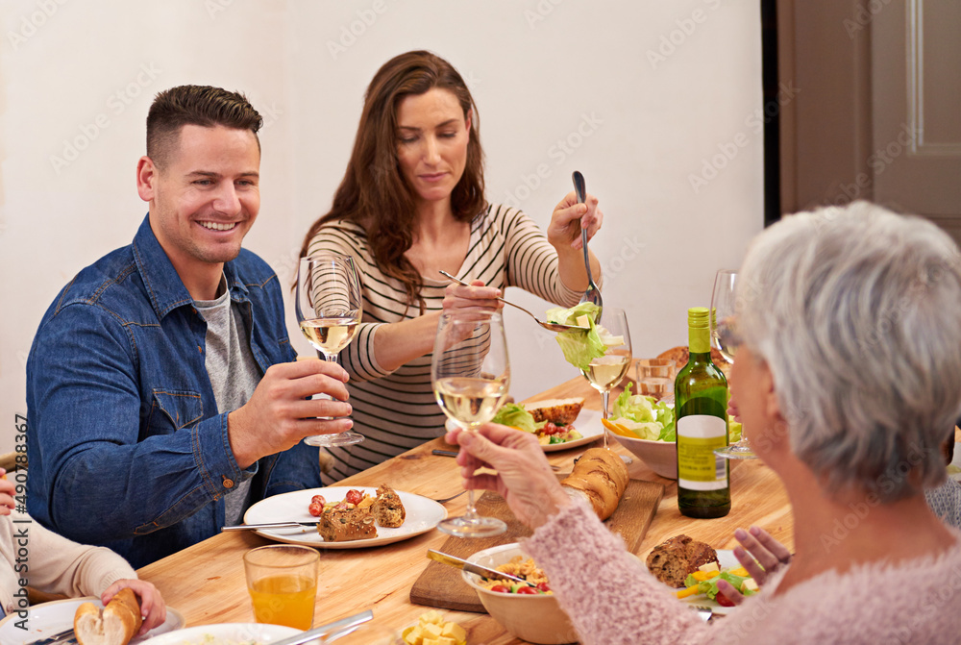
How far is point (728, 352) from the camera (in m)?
1.504
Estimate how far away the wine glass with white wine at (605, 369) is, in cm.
153.3
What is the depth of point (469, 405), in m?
0.980
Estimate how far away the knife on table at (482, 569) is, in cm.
105.6
